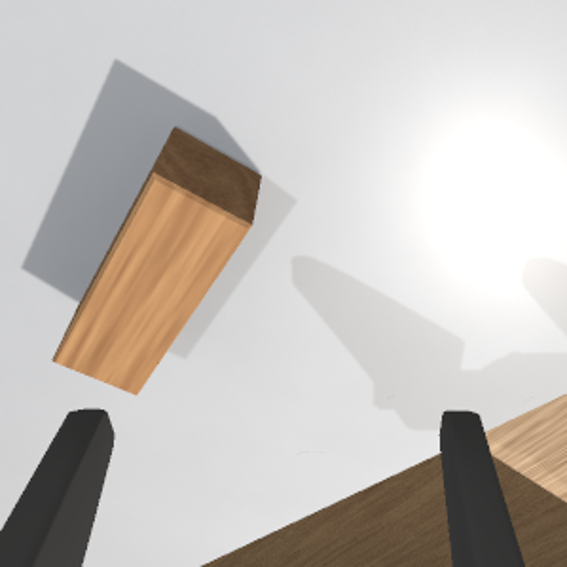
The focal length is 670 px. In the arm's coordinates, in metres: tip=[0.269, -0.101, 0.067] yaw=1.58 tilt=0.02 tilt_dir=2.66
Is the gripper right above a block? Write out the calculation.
Block: at (160, 262)
Where the gripper would land: (299, 181)
Error right in the image: about -0.033 m
Error up in the image: about -0.008 m
Image right, in the arm's axes = (cos(yaw), sin(yaw)) = (cos(1.58), sin(1.58)) = (-0.009, 1.000)
Image up, in the arm's axes = (-sin(yaw), cos(yaw)) = (-1.000, -0.009)
Move = error right * image right + error up * image up = -0.033 * (-0.009, 1.000) + (-0.008) * (-1.000, -0.009) = (0.008, -0.033) m
New position = tip + move = (0.269, -0.101) + (0.008, -0.033) = (0.277, -0.134) m
Length of the move = sqrt(0.008^2 + (-0.033)^2) = 0.034 m
Lined up (within 0.02 m)? 0.034 >= 0.02, so no
